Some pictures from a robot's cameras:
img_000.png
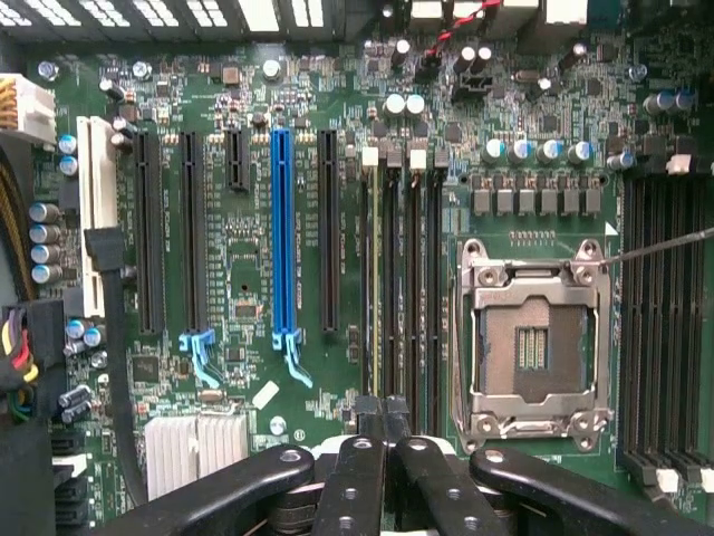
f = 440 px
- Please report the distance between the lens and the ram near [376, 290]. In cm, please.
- 20.5 cm.
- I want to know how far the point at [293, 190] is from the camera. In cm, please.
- 20.3 cm.
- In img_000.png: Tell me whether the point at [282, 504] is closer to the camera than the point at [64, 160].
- Yes.
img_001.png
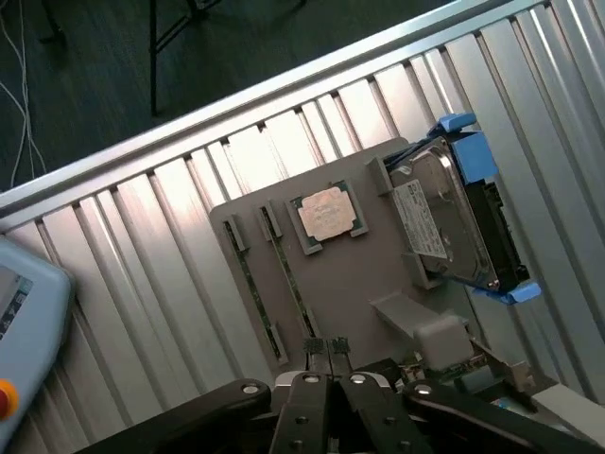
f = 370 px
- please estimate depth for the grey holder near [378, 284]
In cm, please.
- 36.3 cm.
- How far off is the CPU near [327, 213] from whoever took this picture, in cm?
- 34.8 cm.
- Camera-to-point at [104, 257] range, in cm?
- 36.5 cm.
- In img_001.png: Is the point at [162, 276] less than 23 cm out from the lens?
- No.
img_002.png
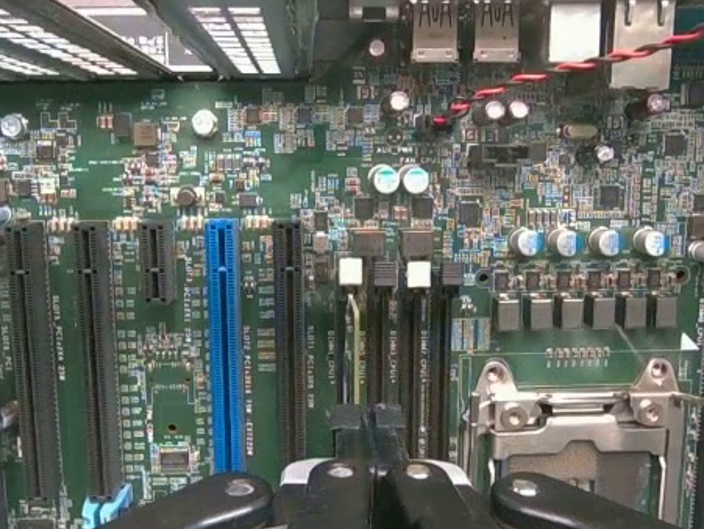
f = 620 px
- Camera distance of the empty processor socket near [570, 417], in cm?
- 21.0 cm.
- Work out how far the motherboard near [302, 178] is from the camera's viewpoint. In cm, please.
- 19.4 cm.
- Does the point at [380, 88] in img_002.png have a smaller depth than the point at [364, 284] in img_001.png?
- Yes.
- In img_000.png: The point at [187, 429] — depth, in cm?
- 19.9 cm.
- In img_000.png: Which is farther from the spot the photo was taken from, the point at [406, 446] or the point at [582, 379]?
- The point at [582, 379].
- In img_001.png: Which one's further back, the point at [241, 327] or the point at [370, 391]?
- The point at [241, 327].
